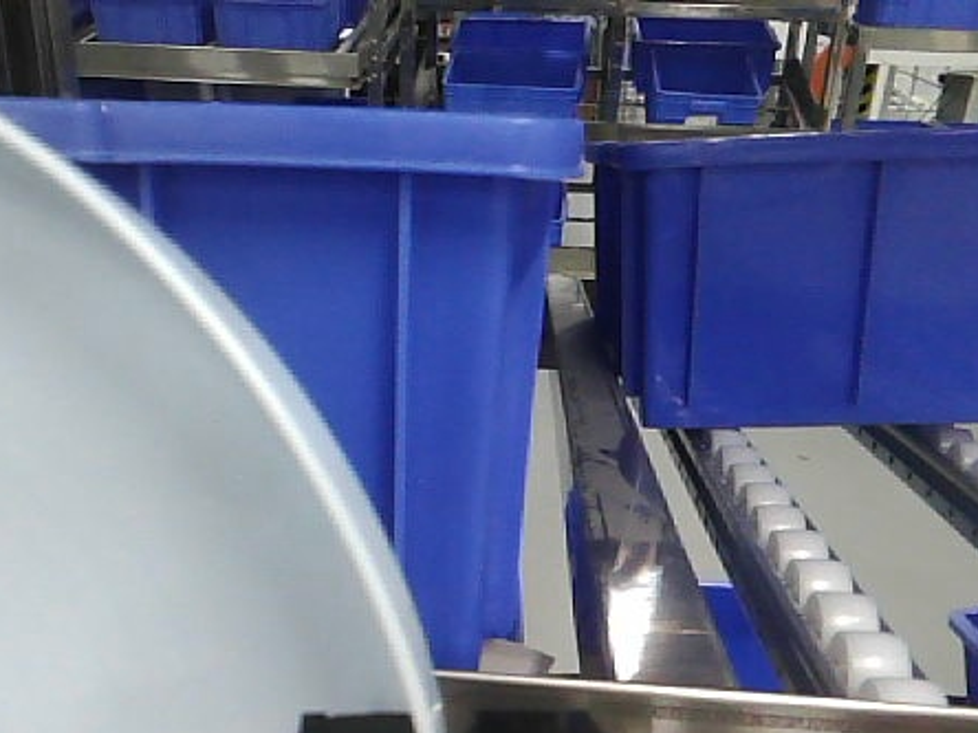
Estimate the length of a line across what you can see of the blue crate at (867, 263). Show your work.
Actual span ≈ 17.5 cm
Endpoints: (866, 133), (870, 422)
Apparent span = sqrt((870 - 866)^2 + (422 - 133)^2) = 289 px
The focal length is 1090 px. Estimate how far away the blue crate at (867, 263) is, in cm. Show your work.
Depth = focal length * actual span / apparent span = 1090 * 17.5 / 289 = 66.0 cm
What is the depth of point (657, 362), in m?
0.688
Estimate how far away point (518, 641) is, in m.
0.370
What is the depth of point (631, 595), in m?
0.382
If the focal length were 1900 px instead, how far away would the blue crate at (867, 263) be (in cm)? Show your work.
Depth = focal length * actual span / apparent span = 1900 * 17.5 / 289 = 115.1 cm
